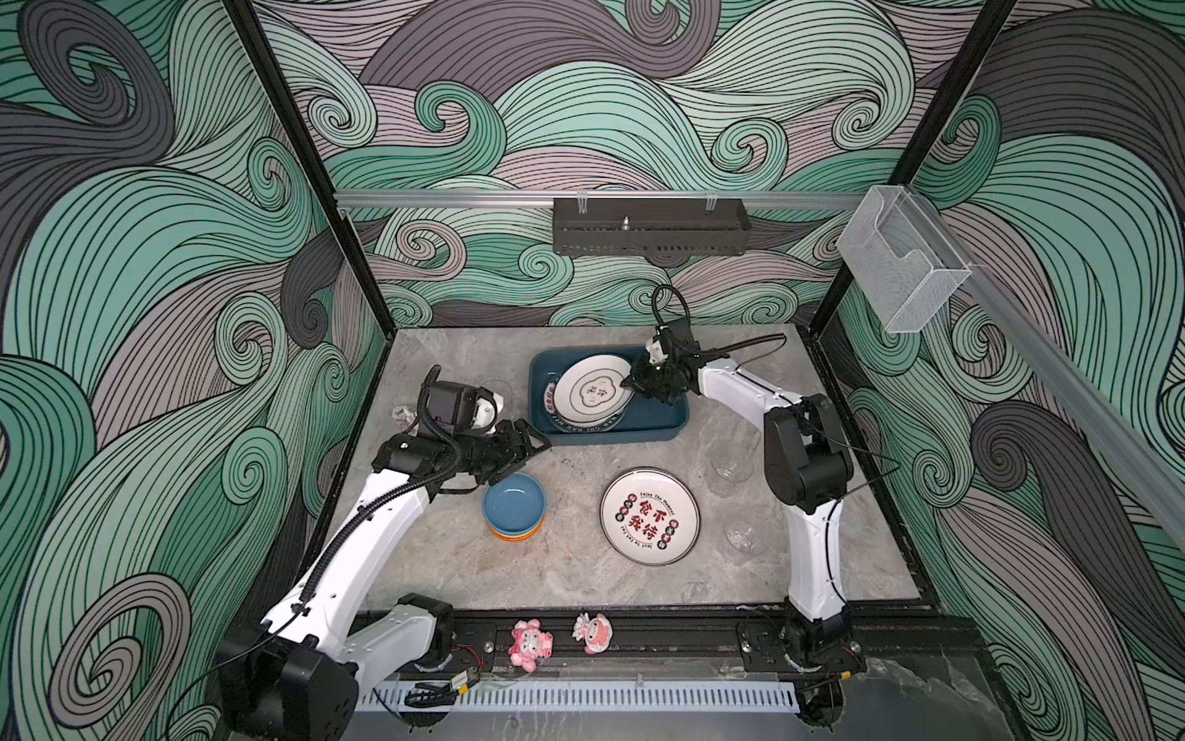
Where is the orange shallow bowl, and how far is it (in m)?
(512, 538), 0.826 m
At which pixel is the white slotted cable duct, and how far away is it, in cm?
(610, 696), 71.0 cm
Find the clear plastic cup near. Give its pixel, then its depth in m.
(744, 536), 0.873 m
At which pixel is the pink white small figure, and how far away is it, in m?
(596, 633), 0.734 m
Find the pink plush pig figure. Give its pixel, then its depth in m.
(529, 644), 0.720 m
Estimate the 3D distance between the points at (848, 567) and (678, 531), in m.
0.317
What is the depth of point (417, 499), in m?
0.510
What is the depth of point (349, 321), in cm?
109.5
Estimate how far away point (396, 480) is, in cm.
51.4
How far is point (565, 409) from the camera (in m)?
0.996
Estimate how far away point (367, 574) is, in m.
0.450
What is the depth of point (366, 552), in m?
0.447
